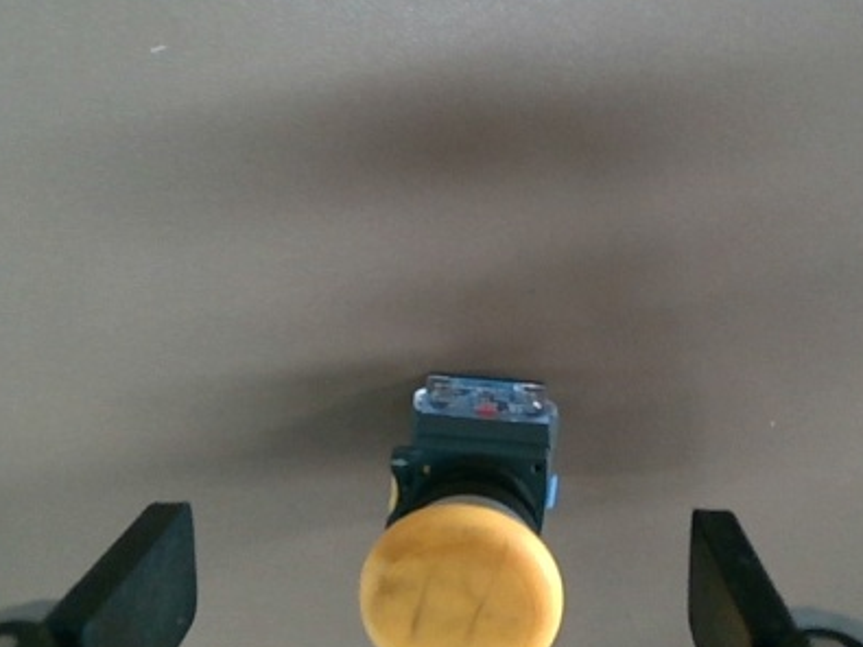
**Question:** What's the left/right, up/down, in/out move that gets the jaws onto the yellow button at (462, 597)?
**Answer:** 3 mm right, then 9 mm down, then 8 mm back

